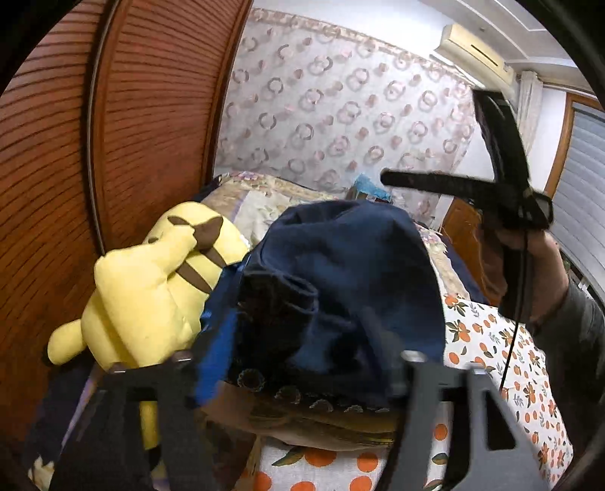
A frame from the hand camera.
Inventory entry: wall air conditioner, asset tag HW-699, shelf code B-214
Question: Estimate how far from the lens the dark navy garment at (340, 272) is.
Answer: approximately 5.8 inches

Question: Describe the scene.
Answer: A bedroom is seen past two dark gripper fingers, with a pile of dark blue cloth and a yellow plush toy in front of a patterned curtain. Brown slatted doors stand on the left, and an air conditioner is mounted high on the wall. On the right, a hand holds a black device with a cable above a white cloth with an orange print.

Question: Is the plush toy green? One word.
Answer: Yellow.

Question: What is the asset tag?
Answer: The asset tag is HW-699.

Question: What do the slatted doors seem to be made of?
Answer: Brown wood.

